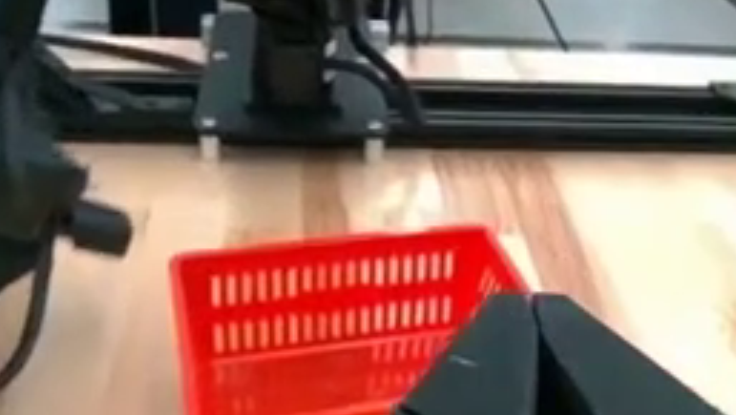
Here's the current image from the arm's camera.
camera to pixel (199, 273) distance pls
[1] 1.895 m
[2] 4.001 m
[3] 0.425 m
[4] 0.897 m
[3] 0.425 m
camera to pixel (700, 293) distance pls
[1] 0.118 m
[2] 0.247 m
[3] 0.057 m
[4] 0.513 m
[4] 0.513 m
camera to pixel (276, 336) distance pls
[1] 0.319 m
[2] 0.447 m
[2] 0.447 m
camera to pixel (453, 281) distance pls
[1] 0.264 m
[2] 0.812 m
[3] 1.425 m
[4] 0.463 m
[4] 0.463 m
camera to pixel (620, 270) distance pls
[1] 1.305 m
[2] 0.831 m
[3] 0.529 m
[3] 0.529 m
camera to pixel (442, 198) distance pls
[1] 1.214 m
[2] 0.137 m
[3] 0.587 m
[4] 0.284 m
[3] 0.587 m
